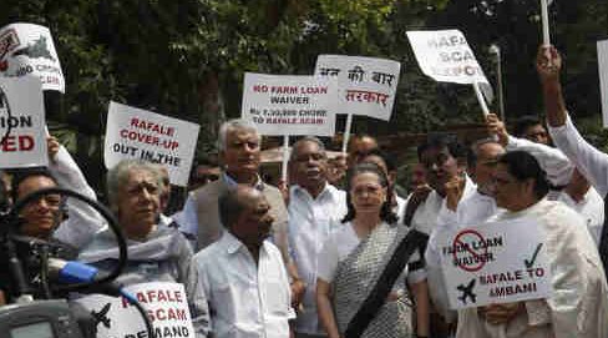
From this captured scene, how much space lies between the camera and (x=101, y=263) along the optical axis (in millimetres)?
5459

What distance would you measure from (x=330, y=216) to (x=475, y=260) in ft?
6.05

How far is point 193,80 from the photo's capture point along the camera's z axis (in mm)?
19102

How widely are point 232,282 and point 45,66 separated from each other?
228 cm

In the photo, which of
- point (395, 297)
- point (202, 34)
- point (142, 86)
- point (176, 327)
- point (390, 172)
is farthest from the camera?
point (142, 86)

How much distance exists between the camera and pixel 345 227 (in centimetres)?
729

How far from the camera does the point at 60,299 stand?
2.43m

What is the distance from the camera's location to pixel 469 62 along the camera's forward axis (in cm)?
927

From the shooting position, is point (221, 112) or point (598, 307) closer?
point (598, 307)

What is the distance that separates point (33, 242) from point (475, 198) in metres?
5.23

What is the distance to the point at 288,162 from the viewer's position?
910 cm

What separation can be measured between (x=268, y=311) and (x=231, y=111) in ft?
69.9

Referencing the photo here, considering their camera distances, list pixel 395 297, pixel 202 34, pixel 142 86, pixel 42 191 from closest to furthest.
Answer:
pixel 42 191 → pixel 395 297 → pixel 202 34 → pixel 142 86

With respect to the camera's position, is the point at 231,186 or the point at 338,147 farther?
the point at 338,147

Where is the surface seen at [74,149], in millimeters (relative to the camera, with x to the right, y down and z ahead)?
(-4509, -388, 24814)

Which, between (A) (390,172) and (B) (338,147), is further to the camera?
(B) (338,147)

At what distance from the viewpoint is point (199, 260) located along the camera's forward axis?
6464 millimetres

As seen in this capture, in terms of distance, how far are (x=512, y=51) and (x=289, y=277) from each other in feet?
165

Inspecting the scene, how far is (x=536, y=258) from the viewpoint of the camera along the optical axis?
616cm

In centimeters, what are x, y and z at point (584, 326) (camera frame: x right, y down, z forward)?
(140, 78, 616)

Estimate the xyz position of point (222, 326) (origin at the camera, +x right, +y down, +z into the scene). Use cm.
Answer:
(-41, 79, 630)

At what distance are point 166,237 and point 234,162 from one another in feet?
5.69

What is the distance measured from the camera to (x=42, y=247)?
261 centimetres
